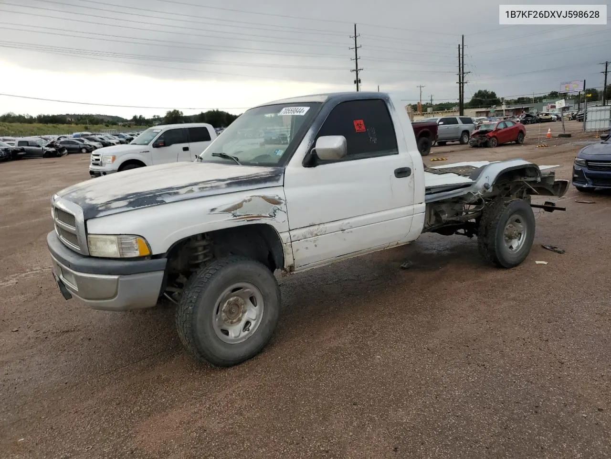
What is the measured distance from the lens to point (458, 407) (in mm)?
2799

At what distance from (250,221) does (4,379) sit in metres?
2.23

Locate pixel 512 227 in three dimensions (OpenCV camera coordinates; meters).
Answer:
(2.43, -0.03, 5.25)

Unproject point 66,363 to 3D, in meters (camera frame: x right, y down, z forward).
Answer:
(-1.92, 1.08, 3.59)

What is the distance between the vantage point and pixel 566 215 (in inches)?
309

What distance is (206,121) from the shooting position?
56.6m

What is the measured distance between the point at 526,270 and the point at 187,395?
4061 mm

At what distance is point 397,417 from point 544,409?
0.91 meters

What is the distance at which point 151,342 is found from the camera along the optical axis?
3883 millimetres

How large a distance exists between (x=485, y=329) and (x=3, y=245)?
25.2 ft

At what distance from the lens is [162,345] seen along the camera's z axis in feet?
12.5

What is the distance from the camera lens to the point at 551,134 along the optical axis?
3170cm

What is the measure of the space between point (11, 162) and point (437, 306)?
36656 millimetres

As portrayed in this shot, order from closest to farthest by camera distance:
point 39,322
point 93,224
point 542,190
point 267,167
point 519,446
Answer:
point 519,446, point 93,224, point 267,167, point 39,322, point 542,190

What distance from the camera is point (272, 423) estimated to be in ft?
8.96

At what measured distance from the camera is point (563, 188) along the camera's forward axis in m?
5.86

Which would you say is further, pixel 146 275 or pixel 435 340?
pixel 435 340

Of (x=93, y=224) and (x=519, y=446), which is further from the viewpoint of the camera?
(x=93, y=224)

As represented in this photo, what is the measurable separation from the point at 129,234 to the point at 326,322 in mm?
2001

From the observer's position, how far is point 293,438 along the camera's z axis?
260 cm

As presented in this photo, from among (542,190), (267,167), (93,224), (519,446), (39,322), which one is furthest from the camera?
(542,190)

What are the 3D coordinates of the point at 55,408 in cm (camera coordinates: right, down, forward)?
(-168, 120, 300)

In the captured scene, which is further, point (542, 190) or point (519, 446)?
point (542, 190)
